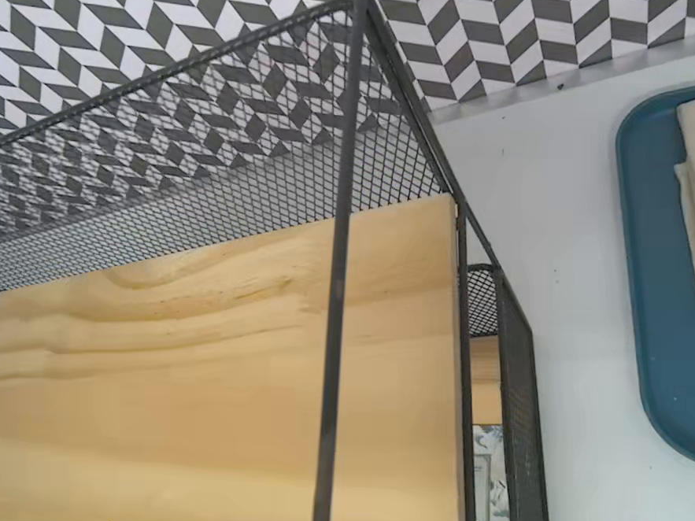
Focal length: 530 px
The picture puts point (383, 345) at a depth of 19cm.
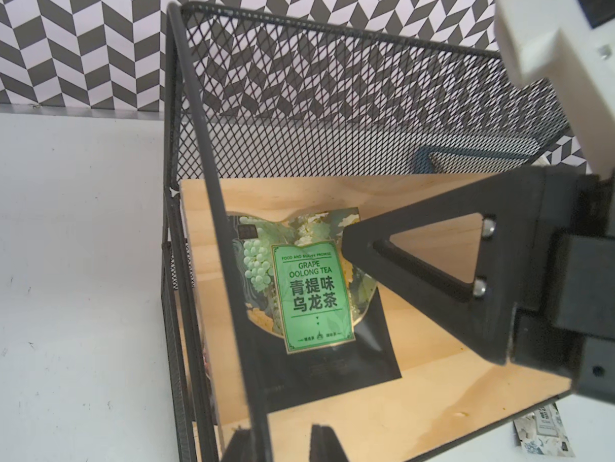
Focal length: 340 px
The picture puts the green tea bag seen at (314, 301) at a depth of 18cm.
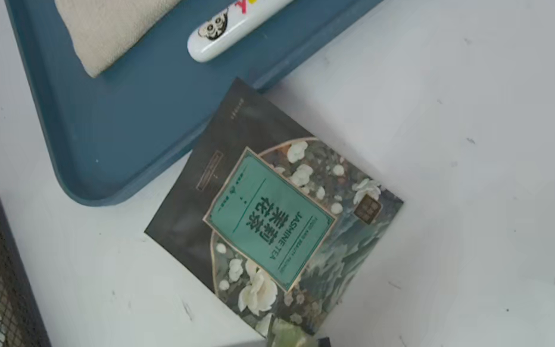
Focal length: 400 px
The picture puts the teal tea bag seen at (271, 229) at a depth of 18cm.
